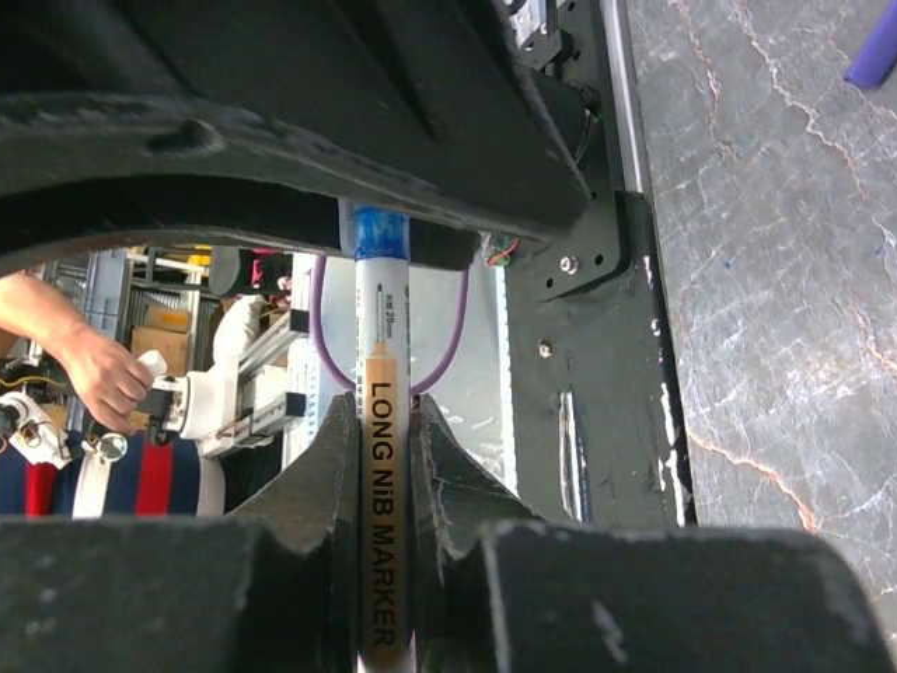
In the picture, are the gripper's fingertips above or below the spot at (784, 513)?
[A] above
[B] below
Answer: A
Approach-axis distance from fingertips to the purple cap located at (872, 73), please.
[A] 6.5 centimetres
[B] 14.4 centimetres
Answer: B
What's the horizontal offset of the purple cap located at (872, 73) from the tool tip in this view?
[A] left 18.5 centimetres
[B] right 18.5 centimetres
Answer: B
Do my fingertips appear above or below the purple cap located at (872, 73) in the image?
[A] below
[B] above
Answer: A
